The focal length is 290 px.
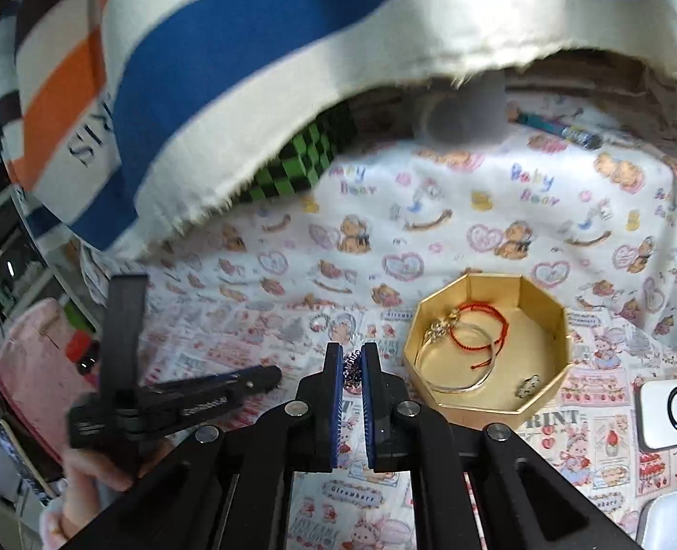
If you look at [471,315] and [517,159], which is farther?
[471,315]

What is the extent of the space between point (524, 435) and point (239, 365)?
269 millimetres

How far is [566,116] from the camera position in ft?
0.590

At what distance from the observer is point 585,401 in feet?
0.465

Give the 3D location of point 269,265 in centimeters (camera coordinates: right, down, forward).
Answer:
(-7.4, -1.0, 30.4)

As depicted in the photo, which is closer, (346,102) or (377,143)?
(377,143)

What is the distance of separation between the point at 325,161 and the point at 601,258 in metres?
0.241

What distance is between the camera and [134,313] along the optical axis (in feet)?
0.482

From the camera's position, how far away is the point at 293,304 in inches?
13.12

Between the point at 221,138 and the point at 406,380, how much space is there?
0.706 feet

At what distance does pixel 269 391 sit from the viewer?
0.823 feet

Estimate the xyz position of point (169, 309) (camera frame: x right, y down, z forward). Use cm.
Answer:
(-28.0, 5.7, 42.2)

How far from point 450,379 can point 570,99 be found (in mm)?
288

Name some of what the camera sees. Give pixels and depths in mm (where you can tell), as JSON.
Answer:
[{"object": "bangle", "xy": [451, 374]}, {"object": "table", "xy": [379, 330], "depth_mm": 267}, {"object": "cord", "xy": [480, 336]}]

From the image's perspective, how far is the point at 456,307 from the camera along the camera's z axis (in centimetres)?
24.7

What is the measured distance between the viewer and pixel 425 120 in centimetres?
18.0

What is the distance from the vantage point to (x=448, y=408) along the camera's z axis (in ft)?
0.508

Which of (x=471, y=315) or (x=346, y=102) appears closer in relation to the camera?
(x=471, y=315)
